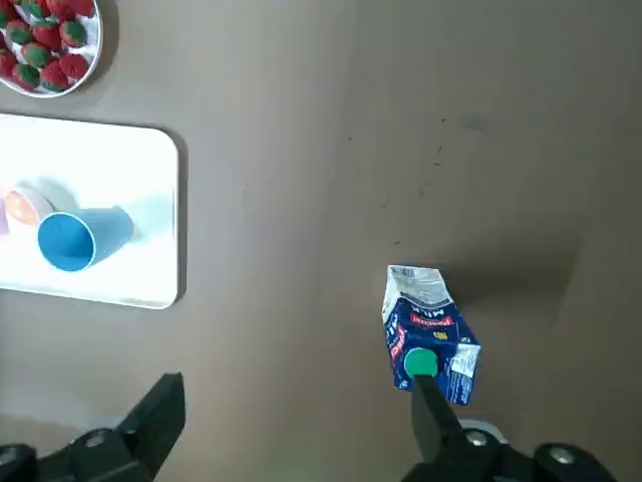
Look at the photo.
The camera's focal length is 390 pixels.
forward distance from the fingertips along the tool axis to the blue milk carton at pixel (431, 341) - 21.4 cm.
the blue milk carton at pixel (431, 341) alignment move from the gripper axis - Right: 11.4 cm, then down: 6.6 cm.
